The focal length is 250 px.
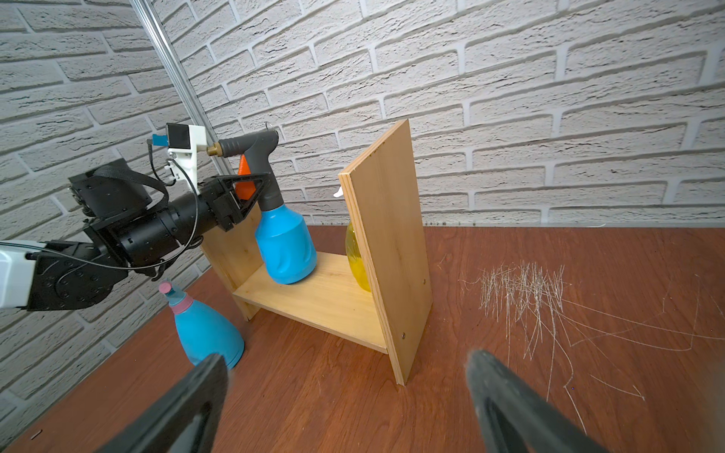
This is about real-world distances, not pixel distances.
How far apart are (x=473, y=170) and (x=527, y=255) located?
0.658ft

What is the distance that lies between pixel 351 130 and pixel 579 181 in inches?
19.43

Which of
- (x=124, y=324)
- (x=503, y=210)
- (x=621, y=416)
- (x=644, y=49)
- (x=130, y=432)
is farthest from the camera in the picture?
(x=124, y=324)

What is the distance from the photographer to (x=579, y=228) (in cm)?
49.3

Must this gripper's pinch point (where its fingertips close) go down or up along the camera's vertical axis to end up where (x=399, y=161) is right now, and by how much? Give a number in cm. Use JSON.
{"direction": "up", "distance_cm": 11.6}

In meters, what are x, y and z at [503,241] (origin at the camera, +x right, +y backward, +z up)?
(0.320, -0.527, -0.036)

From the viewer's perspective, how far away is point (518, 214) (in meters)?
0.577

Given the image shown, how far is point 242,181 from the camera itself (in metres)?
0.398

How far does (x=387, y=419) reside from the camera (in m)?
0.329

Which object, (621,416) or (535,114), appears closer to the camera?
(621,416)

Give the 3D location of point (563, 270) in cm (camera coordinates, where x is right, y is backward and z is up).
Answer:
(36.0, -42.8, -7.5)

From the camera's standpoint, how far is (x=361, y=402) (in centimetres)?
35.5

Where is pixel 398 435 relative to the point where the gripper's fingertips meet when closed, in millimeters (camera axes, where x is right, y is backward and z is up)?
(59, -217, -193)

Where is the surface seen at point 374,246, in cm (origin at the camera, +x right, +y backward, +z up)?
(2.4, -25.2, -2.2)

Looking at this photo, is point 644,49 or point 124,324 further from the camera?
point 124,324

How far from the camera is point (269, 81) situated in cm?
68.0

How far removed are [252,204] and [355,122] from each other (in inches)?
13.86

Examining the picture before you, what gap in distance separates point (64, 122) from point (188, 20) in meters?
0.388

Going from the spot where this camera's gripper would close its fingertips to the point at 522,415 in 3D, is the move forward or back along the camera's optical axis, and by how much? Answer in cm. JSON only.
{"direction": "back", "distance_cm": 2.7}

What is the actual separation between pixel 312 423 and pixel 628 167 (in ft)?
2.161

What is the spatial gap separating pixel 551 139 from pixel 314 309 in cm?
52.7

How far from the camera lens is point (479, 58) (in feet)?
1.536

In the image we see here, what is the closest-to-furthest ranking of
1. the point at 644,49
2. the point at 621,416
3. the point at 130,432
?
1. the point at 130,432
2. the point at 621,416
3. the point at 644,49

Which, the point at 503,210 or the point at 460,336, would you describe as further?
the point at 503,210

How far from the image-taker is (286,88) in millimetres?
668

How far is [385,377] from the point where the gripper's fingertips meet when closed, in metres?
0.326

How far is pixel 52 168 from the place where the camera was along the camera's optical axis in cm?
58.0
